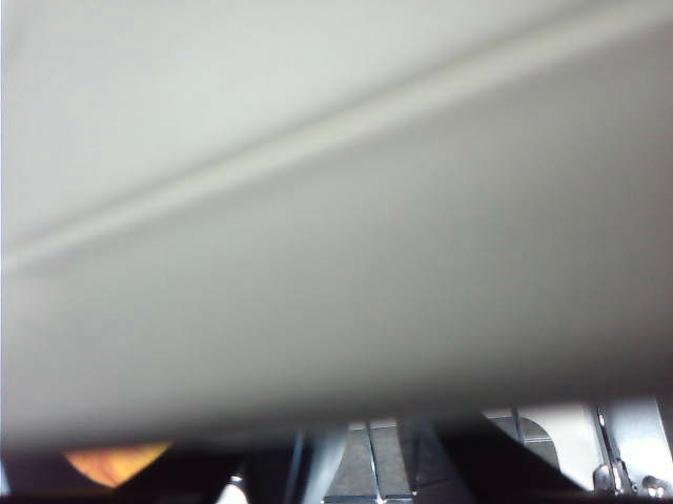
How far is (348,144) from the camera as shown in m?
0.12

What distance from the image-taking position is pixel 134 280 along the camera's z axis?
0.13m

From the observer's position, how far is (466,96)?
0.11m

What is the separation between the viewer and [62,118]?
175mm

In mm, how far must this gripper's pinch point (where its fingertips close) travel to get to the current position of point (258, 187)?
52

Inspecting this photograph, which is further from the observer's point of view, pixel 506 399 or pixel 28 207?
pixel 28 207

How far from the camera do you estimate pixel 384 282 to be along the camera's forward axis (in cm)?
10.1

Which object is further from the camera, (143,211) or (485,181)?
(143,211)

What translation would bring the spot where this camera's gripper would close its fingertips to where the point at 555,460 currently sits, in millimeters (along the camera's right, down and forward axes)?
(78, 50, 56)

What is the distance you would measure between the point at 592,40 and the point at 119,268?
0.428 ft

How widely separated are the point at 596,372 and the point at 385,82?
8.2 cm

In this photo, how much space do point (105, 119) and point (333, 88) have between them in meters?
0.09

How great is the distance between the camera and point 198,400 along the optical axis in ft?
0.35

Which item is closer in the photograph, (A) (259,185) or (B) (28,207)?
(A) (259,185)

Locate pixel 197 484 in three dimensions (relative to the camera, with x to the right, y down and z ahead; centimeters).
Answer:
(-2.1, 3.3, 6.8)

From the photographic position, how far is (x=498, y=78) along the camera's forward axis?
0.353ft

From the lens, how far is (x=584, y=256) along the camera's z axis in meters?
0.09

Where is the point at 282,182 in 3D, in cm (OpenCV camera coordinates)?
(-1.6, -1.8, 12.3)

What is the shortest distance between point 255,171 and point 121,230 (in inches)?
1.78

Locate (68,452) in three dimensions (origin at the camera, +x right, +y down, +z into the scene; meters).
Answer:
(-0.072, 0.052, 0.124)

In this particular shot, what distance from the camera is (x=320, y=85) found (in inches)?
5.10

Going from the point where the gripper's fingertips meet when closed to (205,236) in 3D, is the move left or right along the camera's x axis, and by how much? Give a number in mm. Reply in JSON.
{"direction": "left", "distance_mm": 38}

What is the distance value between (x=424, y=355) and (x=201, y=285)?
0.193 ft

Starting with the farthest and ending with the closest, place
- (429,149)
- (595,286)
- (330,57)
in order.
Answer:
(330,57) → (429,149) → (595,286)

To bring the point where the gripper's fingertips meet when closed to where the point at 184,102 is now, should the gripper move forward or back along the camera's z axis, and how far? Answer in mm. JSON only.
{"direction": "forward", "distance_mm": 27}

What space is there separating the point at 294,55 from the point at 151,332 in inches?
3.39

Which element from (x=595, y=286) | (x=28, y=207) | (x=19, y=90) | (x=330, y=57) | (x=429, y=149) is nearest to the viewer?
(x=595, y=286)
